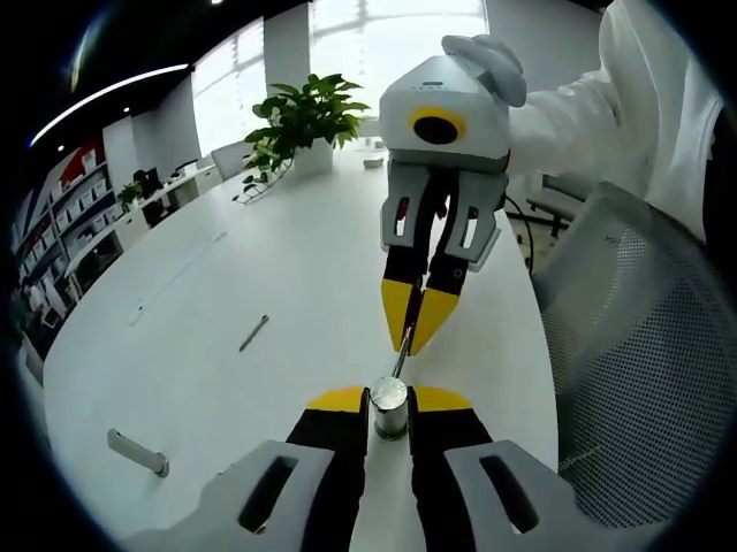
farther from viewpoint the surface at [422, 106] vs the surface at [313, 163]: the surface at [313, 163]
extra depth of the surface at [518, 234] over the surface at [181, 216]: 129 centimeters
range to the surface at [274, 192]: 63 centimeters
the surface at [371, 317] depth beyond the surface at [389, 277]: 9 centimeters
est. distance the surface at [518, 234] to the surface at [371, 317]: 212 centimeters
